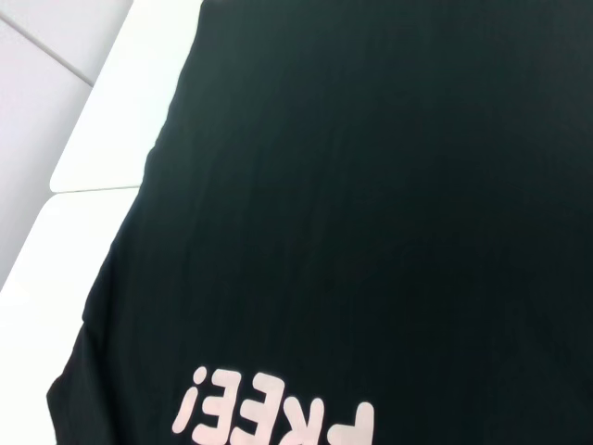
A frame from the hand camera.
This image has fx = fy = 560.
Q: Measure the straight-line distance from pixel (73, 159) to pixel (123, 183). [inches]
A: approximately 6 in
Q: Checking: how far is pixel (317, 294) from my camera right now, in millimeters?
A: approximately 405 mm
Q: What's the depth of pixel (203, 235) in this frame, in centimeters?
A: approximately 51 cm
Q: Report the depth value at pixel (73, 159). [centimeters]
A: approximately 73 cm
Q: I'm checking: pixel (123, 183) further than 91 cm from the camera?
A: no
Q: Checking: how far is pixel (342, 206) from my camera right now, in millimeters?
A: approximately 427 mm
